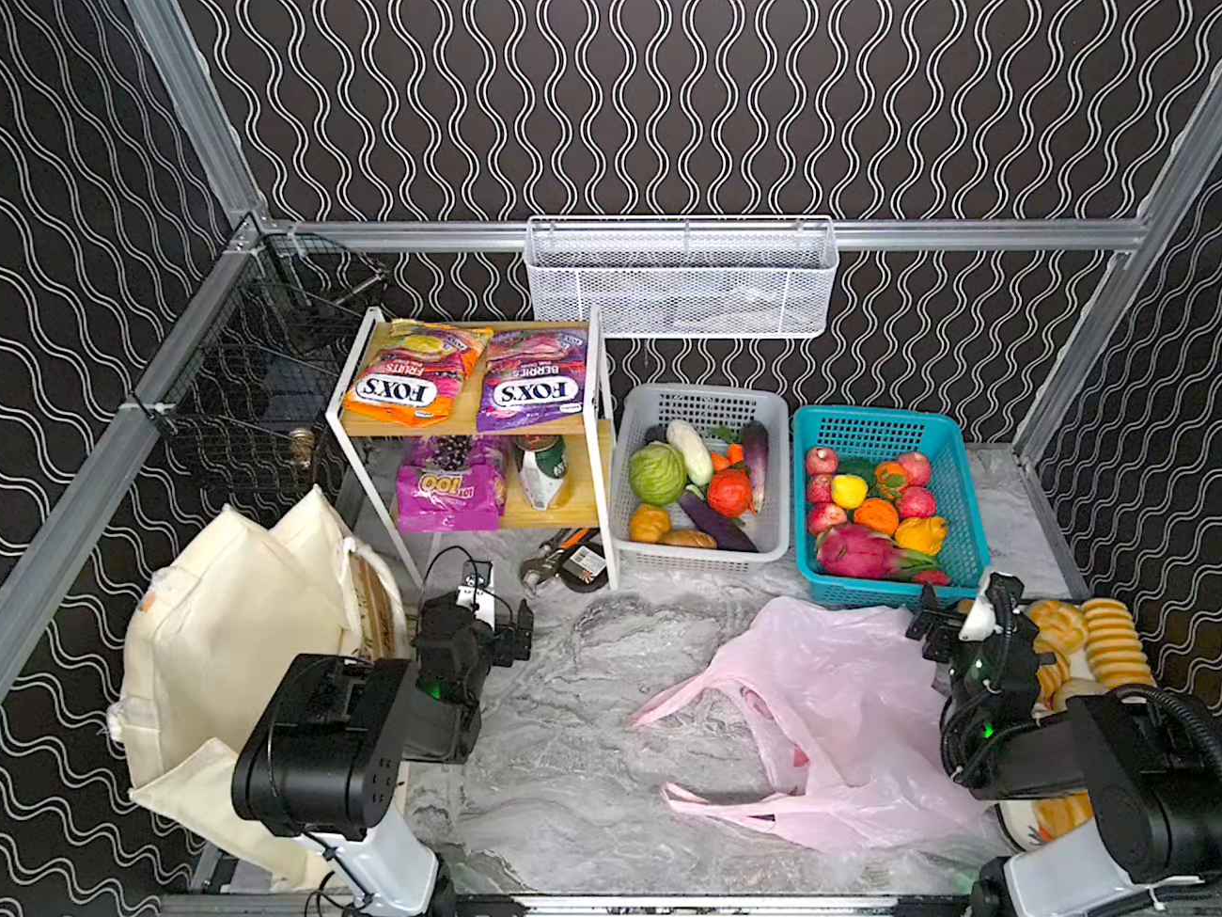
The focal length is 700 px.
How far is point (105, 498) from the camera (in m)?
0.65
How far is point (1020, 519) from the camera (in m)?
1.12
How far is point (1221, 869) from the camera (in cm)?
46.4
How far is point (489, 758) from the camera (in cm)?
88.7
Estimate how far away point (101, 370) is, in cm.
69.4
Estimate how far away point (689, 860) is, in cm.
81.2
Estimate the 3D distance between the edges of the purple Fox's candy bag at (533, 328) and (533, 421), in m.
0.13
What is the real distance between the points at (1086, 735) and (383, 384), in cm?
75.4
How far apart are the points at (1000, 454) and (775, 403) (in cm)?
41.8
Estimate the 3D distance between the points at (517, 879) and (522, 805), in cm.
8.2
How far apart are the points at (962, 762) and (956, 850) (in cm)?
17.4
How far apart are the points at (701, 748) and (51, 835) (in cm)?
66.6
